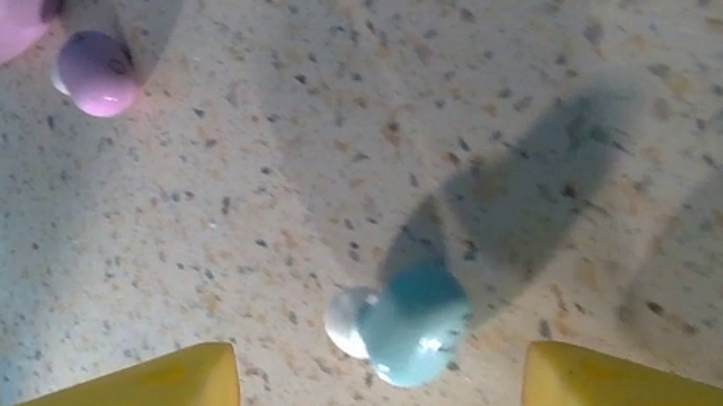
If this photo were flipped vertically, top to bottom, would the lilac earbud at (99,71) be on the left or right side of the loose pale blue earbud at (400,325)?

left

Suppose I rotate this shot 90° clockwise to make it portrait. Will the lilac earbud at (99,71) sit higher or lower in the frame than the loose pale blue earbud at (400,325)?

higher

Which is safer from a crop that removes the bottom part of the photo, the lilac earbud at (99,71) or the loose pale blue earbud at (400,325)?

the lilac earbud

